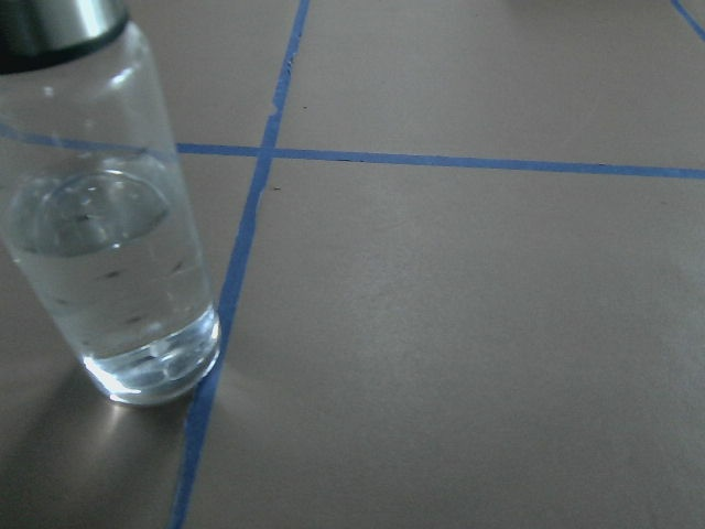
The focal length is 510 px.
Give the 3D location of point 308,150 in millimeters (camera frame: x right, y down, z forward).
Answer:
(-31, -77, 349)

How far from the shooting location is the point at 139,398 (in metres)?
0.217

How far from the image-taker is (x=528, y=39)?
478 mm

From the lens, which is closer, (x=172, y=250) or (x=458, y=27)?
(x=172, y=250)

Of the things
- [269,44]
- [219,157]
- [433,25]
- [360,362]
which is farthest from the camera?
[433,25]

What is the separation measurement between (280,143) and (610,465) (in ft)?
0.883

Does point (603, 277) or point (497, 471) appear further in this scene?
point (603, 277)

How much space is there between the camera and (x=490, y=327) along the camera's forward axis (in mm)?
258

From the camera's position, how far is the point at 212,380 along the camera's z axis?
0.231m

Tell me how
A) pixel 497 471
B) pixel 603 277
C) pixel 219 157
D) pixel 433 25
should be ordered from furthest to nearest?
1. pixel 433 25
2. pixel 219 157
3. pixel 603 277
4. pixel 497 471

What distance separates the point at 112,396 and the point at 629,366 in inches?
9.40

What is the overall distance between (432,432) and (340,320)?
7.1 centimetres

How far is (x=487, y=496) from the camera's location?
0.203m

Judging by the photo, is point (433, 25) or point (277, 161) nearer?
point (277, 161)

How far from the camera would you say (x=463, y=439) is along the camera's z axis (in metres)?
0.218

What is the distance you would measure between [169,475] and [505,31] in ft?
1.544

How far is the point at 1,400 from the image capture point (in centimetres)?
22.0

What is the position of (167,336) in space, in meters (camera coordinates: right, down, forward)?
(-0.074, 0.029, 0.202)

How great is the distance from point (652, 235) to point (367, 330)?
0.189 m

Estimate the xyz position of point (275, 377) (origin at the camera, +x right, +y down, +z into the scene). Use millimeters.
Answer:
(-36, 53, 234)

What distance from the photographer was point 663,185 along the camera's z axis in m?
0.341

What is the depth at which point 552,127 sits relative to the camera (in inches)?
15.03

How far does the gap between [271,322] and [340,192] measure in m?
0.106
